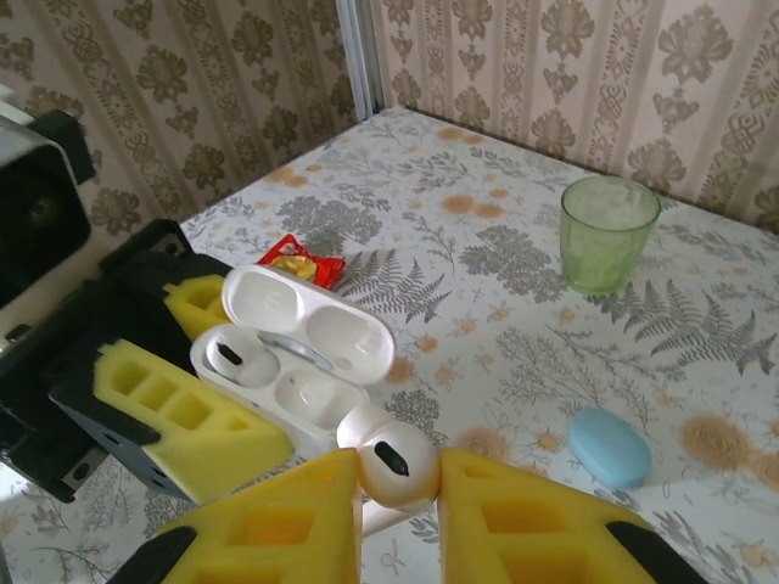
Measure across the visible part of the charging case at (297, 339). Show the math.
True size ≈ 4.1 cm
Edges: (254, 409), (327, 291)
Apparent size = √((327 − 254)² + (409 − 291)²) = 139 px
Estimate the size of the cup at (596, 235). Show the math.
True size ≈ 11.2 cm
Edges: (573, 289), (622, 179)
Apparent size = √((622 − 573)² + (289 − 179)²) = 120 px
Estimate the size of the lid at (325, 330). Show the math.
True size ≈ 5.9 cm
Edges: (225, 281), (391, 363)
Apparent size = √((391 − 225)² + (363 − 281)²) = 185 px
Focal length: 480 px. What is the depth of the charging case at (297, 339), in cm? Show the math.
Depth = focal length × true size ÷ apparent size = 480 × 4.1 ÷ 139 = 14.2 cm
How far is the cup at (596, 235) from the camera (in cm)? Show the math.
Depth = focal length × true size ÷ apparent size = 480 × 11.2 ÷ 120 = 44.8 cm
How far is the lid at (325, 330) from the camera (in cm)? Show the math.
Depth = focal length × true size ÷ apparent size = 480 × 5.9 ÷ 185 = 15.3 cm
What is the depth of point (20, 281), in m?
0.136
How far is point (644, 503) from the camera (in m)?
0.330
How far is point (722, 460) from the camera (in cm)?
34.3
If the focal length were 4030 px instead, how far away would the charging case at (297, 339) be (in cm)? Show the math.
Depth = focal length × true size ÷ apparent size = 4030 × 4.1 ÷ 139 = 118.9 cm
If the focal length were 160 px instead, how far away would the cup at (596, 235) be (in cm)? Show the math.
Depth = focal length × true size ÷ apparent size = 160 × 11.2 ÷ 120 = 14.9 cm
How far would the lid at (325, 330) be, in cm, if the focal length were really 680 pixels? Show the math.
Depth = focal length × true size ÷ apparent size = 680 × 5.9 ÷ 185 = 21.7 cm
